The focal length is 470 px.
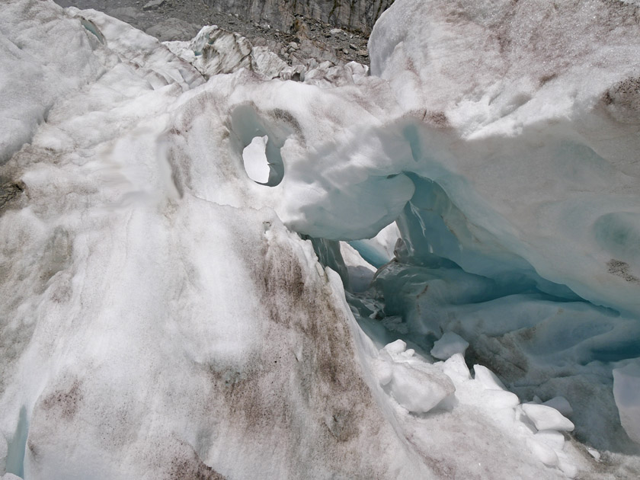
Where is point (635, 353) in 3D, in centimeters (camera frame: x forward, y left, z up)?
(237, -158, -57)

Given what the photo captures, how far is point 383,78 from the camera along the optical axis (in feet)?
7.83

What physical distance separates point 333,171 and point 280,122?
0.36 metres

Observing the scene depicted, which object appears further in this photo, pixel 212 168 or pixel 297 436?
pixel 212 168

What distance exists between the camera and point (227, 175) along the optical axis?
2.32 m

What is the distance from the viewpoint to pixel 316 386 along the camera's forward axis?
1781 millimetres

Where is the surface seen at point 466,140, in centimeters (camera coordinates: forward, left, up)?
(200, -62, 42)

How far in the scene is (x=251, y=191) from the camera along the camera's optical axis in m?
2.37

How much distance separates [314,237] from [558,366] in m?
1.45

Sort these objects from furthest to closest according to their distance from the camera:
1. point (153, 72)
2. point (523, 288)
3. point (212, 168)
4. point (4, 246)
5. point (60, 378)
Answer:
point (153, 72), point (523, 288), point (212, 168), point (4, 246), point (60, 378)

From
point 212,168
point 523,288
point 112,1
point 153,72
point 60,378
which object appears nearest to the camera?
point 60,378

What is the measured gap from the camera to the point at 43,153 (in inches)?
86.9

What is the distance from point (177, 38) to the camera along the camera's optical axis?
10125 mm

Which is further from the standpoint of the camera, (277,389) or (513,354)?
(513,354)

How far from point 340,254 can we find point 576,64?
2.03 metres

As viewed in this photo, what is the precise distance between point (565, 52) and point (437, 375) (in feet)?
4.60

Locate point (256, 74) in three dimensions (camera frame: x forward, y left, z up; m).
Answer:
(2.65, 0.36, 0.93)

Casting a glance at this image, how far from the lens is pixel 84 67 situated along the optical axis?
2.82m

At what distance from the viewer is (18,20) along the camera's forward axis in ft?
8.64

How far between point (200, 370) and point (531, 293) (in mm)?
1990

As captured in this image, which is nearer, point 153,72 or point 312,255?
point 312,255

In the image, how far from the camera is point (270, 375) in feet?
5.60

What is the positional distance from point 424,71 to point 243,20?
14559mm
